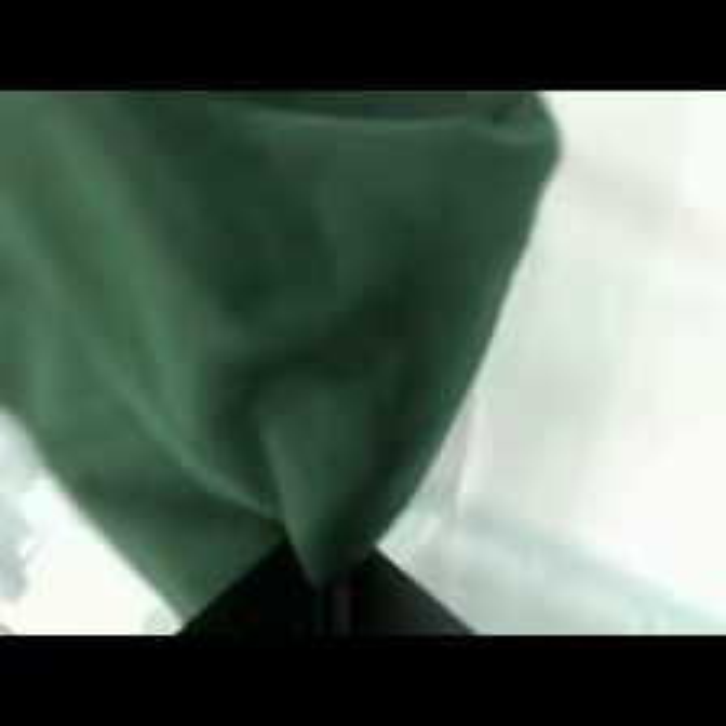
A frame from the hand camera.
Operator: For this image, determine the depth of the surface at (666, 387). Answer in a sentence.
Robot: The estimated depth of the surface at (666, 387) from the camera is 16.9 centimeters.
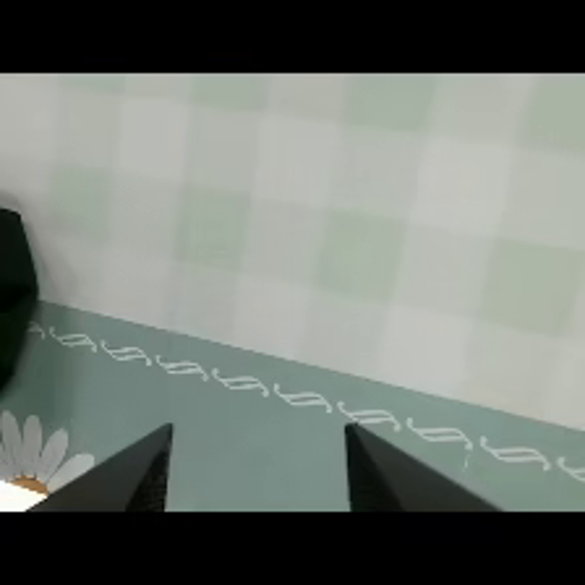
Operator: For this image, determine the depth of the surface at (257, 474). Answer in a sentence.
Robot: The estimated depth of the surface at (257, 474) from the camera is 34.2 centimeters.
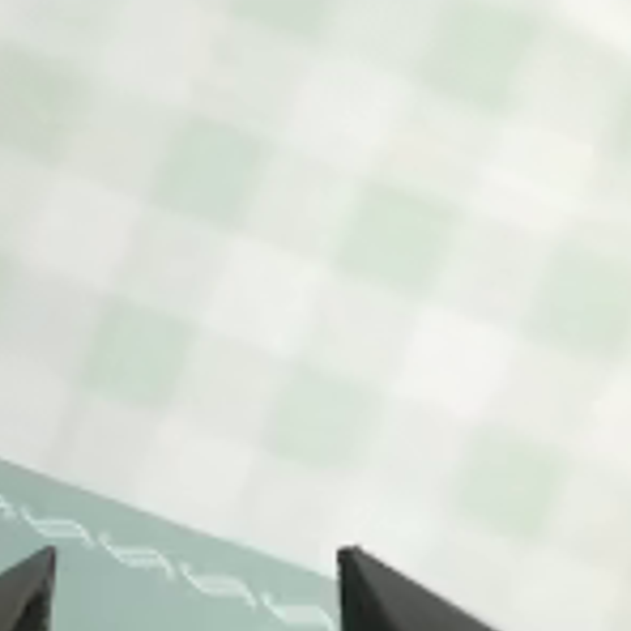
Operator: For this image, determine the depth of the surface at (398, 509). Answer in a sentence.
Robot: The estimated depth of the surface at (398, 509) from the camera is 40.5 centimeters.
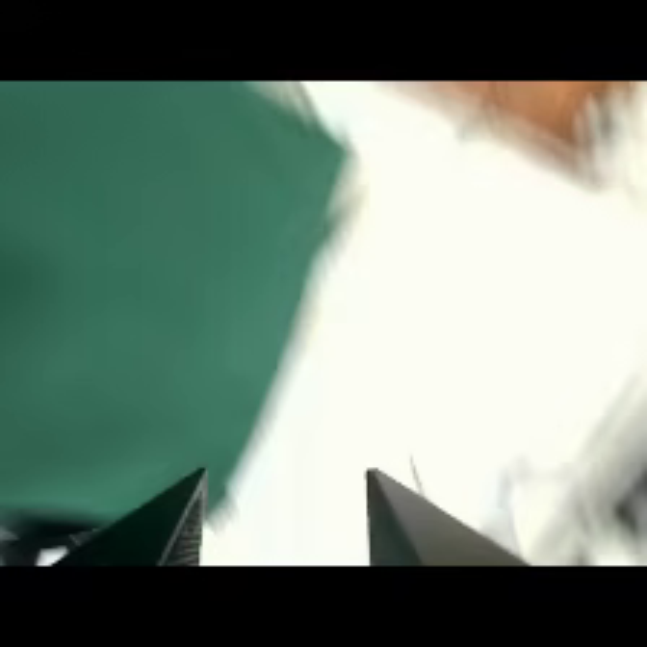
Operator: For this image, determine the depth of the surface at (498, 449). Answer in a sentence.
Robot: The estimated depth of the surface at (498, 449) from the camera is 66.7 centimeters.
